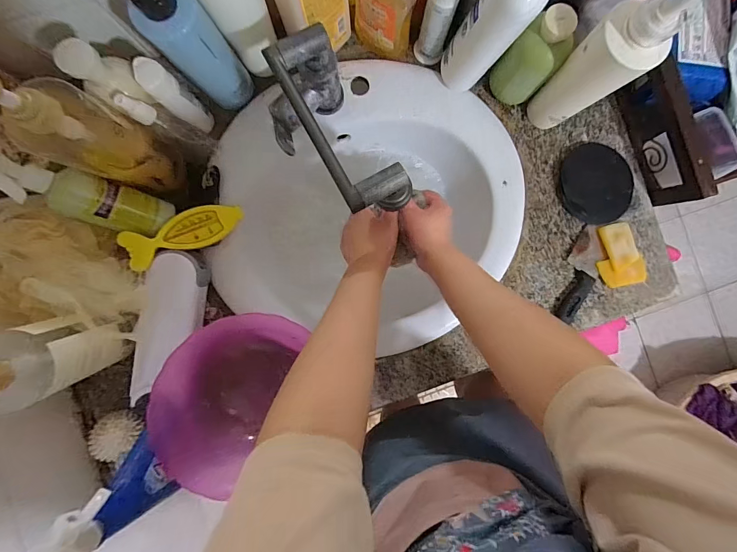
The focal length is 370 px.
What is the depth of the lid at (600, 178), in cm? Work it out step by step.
Edges: (595, 142), (595, 225)
Physical span ≈ 13.3 cm
Span in the image = 225 − 142 = 83 px
Distance = focal length × physical span / span in the image = 370 × 13.3 / 83 = 59.3 cm
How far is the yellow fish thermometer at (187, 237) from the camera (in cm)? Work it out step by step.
Edges: (127, 253), (243, 213)
Physical span ≈ 16.3 cm
Span in the image = √((243 − 127)² + (253 − 213)²) = 123 px
Distance = focal length × physical span / span in the image = 370 × 16.3 / 123 = 49.0 cm
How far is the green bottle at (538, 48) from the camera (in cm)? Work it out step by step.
Edges: (575, 11), (496, 99)
Physical span ≈ 16.4 cm
Span in the image = √((575 − 496)² + (99 − 11)²) = 118 px
Distance = focal length × physical span / span in the image = 370 × 16.4 / 118 = 51.4 cm
